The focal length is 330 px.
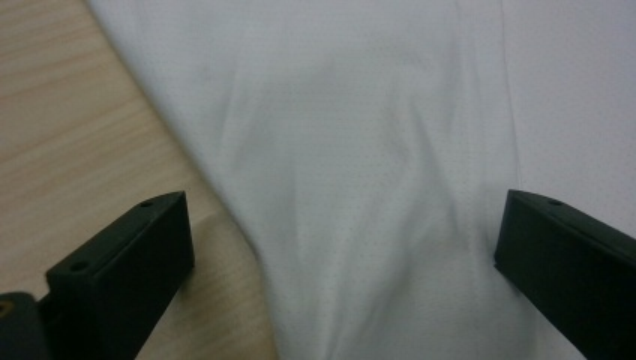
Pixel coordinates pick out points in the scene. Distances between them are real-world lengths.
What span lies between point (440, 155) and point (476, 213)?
26mm

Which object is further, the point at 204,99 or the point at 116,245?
the point at 204,99

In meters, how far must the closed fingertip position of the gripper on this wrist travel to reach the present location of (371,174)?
0.013

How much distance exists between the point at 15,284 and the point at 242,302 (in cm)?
6.8

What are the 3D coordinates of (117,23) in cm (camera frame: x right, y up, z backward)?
(-8.2, 6.4, -13.2)

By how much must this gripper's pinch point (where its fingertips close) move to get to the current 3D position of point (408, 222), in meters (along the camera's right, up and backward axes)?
(0.021, -0.007, 0.005)

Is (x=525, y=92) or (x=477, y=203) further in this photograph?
(x=525, y=92)

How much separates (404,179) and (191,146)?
7.5 centimetres

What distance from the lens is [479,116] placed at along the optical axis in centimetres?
12.4

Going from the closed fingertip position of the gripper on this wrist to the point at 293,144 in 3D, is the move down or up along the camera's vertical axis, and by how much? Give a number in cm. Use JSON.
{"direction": "up", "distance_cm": 2.0}

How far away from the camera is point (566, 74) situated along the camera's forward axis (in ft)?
0.427

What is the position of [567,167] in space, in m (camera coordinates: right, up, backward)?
(0.090, 0.005, -0.116)

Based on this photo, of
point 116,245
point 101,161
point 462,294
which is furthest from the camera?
point 101,161

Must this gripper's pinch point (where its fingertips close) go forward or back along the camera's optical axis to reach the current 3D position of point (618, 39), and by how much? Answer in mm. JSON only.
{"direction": "forward", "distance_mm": 22}

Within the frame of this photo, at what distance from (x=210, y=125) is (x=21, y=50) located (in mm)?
85

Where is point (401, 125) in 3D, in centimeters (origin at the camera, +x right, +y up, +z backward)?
(3.1, 2.1, -12.2)

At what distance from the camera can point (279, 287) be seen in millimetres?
100

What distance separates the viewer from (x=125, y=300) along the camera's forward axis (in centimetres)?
6.2

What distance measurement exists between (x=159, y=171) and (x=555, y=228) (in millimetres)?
115

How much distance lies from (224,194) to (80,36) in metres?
0.094

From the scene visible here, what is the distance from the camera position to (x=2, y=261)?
0.325 ft

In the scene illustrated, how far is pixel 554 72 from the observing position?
5.15 inches

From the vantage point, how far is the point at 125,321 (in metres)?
0.063

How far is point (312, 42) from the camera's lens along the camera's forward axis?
0.434 feet

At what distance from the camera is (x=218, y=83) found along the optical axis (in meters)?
0.123

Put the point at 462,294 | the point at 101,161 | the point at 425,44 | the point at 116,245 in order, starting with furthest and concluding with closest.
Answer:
1. the point at 425,44
2. the point at 101,161
3. the point at 462,294
4. the point at 116,245

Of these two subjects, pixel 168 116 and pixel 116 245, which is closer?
pixel 116 245
